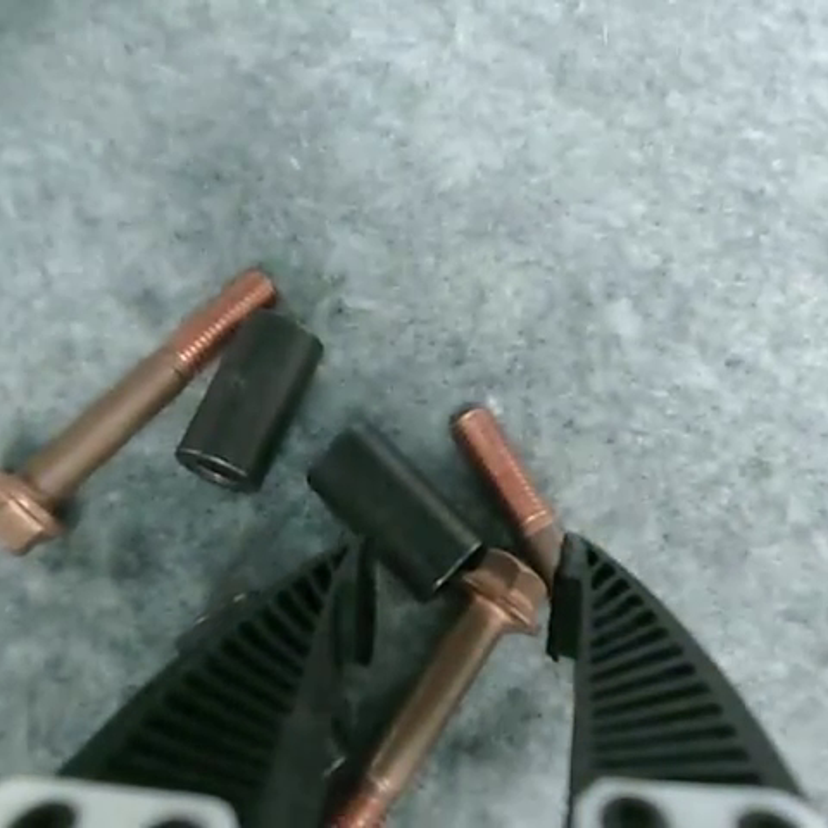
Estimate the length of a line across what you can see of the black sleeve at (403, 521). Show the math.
True size ≈ 3.3 cm
Opposite edges: (331, 444), (452, 574)
Size in pixels = √((452 − 331)² + (574 − 444)²) = 178 px
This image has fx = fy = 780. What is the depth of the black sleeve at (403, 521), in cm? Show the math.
Depth = focal length × true size ÷ size in pixels = 780 × 3.3 ÷ 178 = 14.5 cm
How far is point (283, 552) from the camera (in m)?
0.151
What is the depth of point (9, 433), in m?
0.155
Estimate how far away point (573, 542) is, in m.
0.128
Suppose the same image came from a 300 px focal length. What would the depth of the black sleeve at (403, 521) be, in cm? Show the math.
Depth = focal length × true size ÷ size in pixels = 300 × 3.3 ÷ 178 = 5.6 cm
